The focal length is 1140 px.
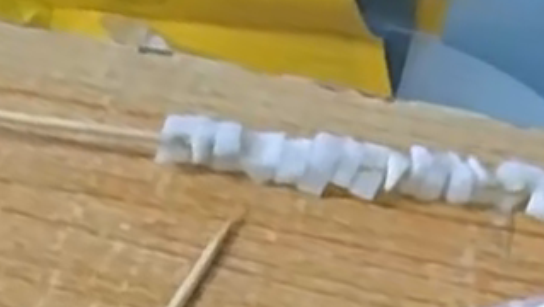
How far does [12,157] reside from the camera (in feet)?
1.330

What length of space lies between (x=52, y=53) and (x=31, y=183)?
0.070m

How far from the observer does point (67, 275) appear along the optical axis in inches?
14.49

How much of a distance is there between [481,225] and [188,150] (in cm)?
10.4

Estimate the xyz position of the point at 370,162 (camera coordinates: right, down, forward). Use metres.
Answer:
(0.034, 0.003, 0.394)

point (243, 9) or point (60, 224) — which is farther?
point (243, 9)

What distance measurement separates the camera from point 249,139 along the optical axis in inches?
15.44

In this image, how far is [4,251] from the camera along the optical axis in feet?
1.227

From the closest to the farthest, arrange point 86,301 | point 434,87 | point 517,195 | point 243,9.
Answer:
point 86,301 → point 517,195 → point 243,9 → point 434,87

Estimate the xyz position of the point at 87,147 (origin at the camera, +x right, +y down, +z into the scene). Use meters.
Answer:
(-0.067, -0.002, 0.412)

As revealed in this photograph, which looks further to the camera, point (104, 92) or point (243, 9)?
point (243, 9)

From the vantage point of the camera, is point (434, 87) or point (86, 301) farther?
point (434, 87)

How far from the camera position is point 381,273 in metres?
0.377

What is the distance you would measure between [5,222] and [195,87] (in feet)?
0.312

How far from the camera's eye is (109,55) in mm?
449

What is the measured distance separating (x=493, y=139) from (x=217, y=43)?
394 millimetres

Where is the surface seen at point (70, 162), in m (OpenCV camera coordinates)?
(-0.072, 0.003, 0.406)

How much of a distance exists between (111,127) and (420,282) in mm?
127

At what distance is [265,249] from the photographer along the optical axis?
38.1 centimetres

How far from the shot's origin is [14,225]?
0.383 metres

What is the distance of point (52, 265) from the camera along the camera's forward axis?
0.371 metres

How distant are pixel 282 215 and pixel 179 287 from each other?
0.157 feet

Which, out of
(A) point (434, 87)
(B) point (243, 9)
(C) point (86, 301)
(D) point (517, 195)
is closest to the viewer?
(C) point (86, 301)
